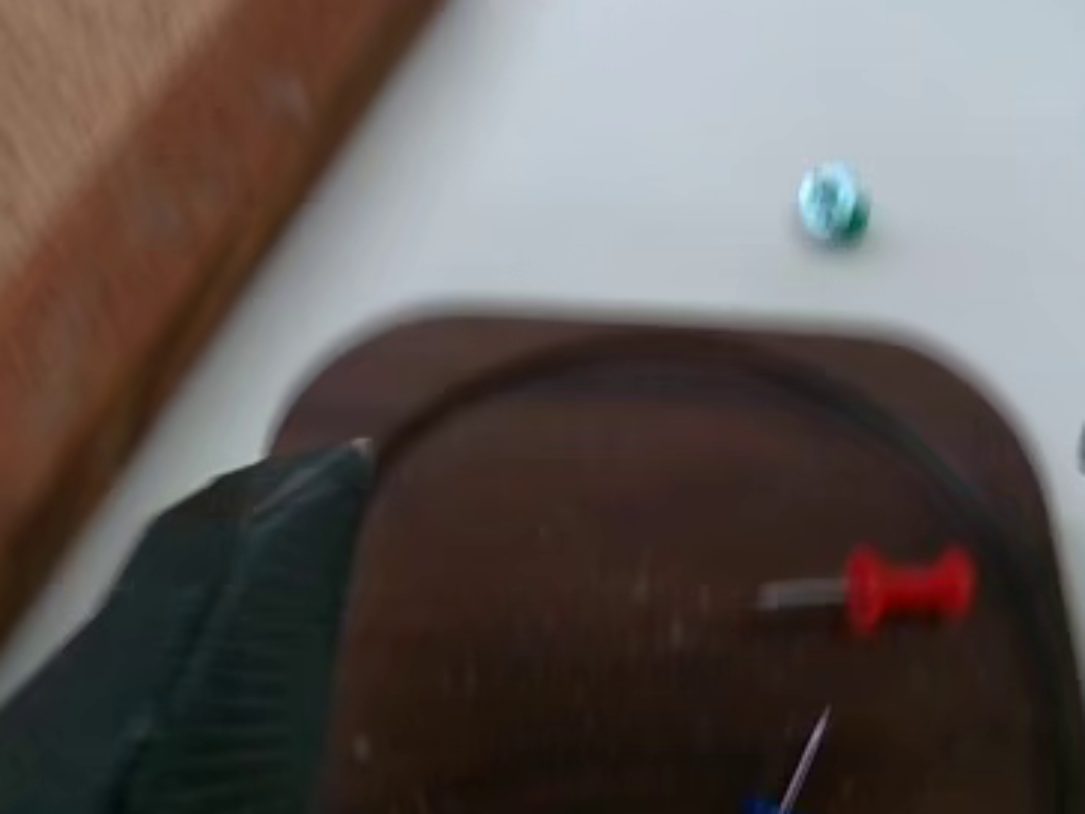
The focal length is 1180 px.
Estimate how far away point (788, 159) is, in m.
0.182
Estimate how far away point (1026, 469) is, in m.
0.148
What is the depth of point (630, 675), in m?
0.129
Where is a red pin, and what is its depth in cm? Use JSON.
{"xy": [877, 585], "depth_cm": 13.4}
